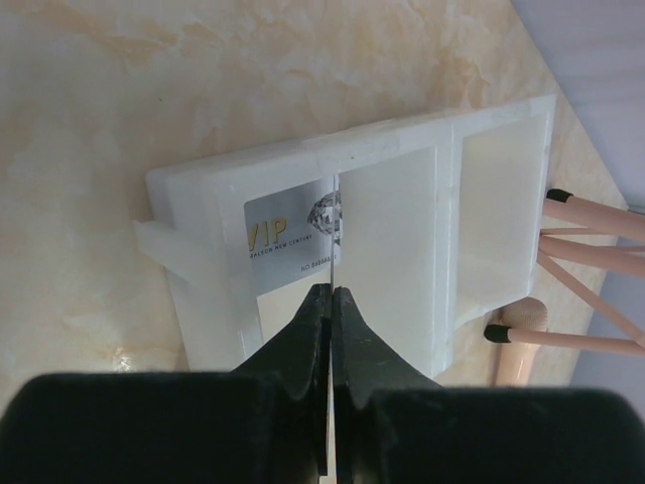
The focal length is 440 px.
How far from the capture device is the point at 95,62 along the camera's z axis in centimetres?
16.5

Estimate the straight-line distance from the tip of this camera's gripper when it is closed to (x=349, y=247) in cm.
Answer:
10.7

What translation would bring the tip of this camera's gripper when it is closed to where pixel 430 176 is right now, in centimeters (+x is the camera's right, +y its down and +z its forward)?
(4.7, -4.9, 4.9)

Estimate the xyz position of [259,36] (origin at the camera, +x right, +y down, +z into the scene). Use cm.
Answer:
(-3.0, -9.8, 20.8)

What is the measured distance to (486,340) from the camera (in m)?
0.482

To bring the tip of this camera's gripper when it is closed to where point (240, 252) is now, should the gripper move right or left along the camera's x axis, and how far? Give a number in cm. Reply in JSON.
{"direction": "left", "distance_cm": 2.8}

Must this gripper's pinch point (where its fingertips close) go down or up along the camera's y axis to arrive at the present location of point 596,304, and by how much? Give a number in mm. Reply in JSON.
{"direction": "down", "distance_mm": 37}

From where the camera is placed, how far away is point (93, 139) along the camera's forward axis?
171mm

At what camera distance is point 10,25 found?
14.6cm

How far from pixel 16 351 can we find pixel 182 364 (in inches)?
2.92

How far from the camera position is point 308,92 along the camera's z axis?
0.236 metres

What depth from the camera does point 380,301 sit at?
250mm

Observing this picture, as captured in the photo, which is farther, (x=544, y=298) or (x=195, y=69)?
(x=544, y=298)

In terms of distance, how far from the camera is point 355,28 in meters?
0.247

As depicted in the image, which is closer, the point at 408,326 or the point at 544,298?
the point at 408,326

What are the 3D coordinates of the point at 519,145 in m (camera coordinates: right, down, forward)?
(0.129, -0.063, 0.282)

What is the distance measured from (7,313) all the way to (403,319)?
0.594 ft

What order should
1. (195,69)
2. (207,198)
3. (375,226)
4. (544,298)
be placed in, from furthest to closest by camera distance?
(544,298), (375,226), (195,69), (207,198)

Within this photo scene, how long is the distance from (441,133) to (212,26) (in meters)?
0.112

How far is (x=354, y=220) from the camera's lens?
24.5 cm

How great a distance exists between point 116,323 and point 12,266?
0.048 m

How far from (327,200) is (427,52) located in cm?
14.5

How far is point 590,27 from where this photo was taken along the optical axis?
367 mm

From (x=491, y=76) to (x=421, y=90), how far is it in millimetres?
98

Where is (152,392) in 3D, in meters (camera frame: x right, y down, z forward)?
(-0.013, 0.011, 0.033)

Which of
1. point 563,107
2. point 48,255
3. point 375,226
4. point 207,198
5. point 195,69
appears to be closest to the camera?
point 207,198

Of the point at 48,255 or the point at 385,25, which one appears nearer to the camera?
the point at 48,255
